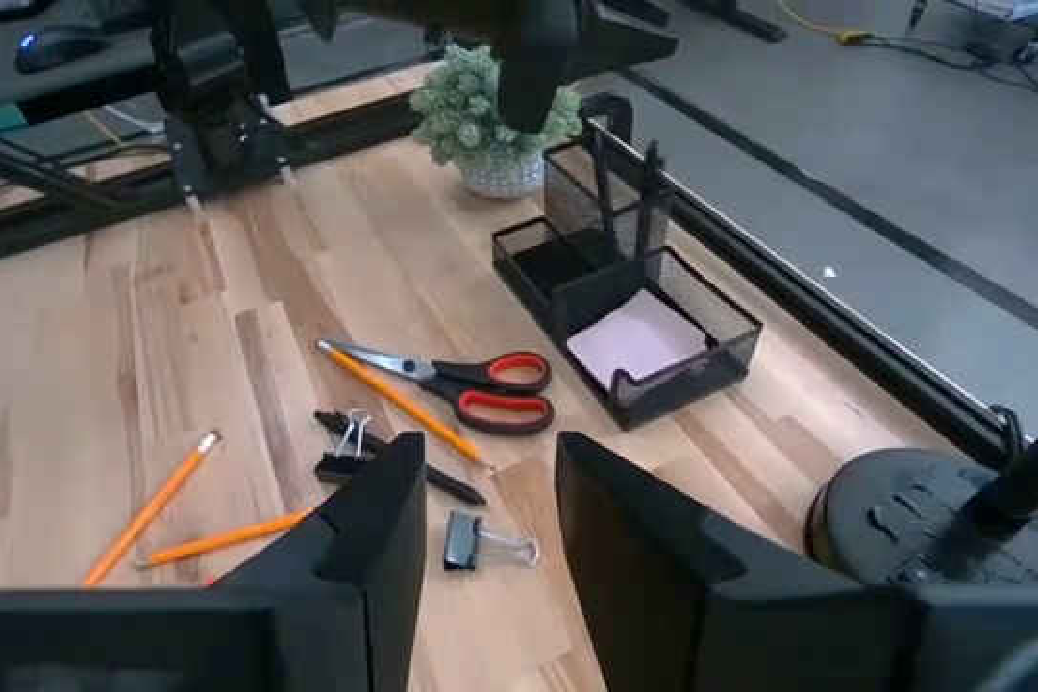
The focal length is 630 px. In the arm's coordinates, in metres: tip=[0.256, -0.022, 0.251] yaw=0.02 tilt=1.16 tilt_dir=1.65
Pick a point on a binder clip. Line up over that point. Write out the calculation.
Binder clip: pixel (469, 539)
Where the gripper would land: below the picture
Offset right in the picture: about -0.030 m
Offset up in the picture: about 0.120 m
Picture right, in the arm's axes = (cos(yaw), sin(yaw)) = (cos(0.02), sin(0.02)) = (1.000, 0.020)
Picture up, in the arm's axes = (-sin(yaw), cos(yaw)) = (-0.020, 1.000)
Move = offset right * picture right + offset up * picture up = -0.030 * (1.000, 0.020) + 0.120 * (-0.020, 1.000) = (-0.032, 0.119) m
Goal = tip + move = (0.256, -0.022) + (-0.032, 0.119) = (0.224, 0.097) m
Length of the move = sqrt((-0.032)^2 + 0.119^2) = 0.123 m
Lined up before the move (within 0.02 m)? 0.123 >= 0.02, so no
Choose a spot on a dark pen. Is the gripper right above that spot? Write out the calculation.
Dark pen: pixel (443, 481)
Where the gripper would land: below the picture
Offset right in the picture: about -0.046 m
Offset up in the picture: about 0.161 m
Picture right, in the arm's axes = (cos(yaw), sin(yaw)) = (cos(0.02), sin(0.02)) = (1.000, 0.020)
Picture up, in the arm's axes = (-sin(yaw), cos(yaw)) = (-0.020, 1.000)
Move = offset right * picture right + offset up * picture up = -0.046 * (1.000, 0.020) + 0.161 * (-0.020, 1.000) = (-0.049, 0.160) m
Goal = tip + move = (0.256, -0.022) + (-0.049, 0.160) = (0.207, 0.138) m
Length of the move = sqrt((-0.049)^2 + 0.160^2) = 0.167 m
Lined up (within 0.02 m)? 0.167 >= 0.02, so no
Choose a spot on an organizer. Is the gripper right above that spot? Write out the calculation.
Organizer: pixel (589, 256)
Where the gripper would land: below the picture
Offset right in the picture: about 0.076 m
Offset up in the picture: about 0.341 m
Picture right, in the arm's axes = (cos(yaw), sin(yaw)) = (cos(0.02), sin(0.02)) = (1.000, 0.020)
Picture up, in the arm's axes = (-sin(yaw), cos(yaw)) = (-0.020, 1.000)
Move = offset right * picture right + offset up * picture up = 0.076 * (1.000, 0.020) + 0.341 * (-0.020, 1.000) = (0.069, 0.343) m
Goal = tip + move = (0.256, -0.022) + (0.069, 0.343) = (0.325, 0.321) m
Length of the move = sqrt(0.069^2 + 0.343^2) = 0.350 m
Lined up (within 0.02 m)? 0.350 >= 0.02, so no
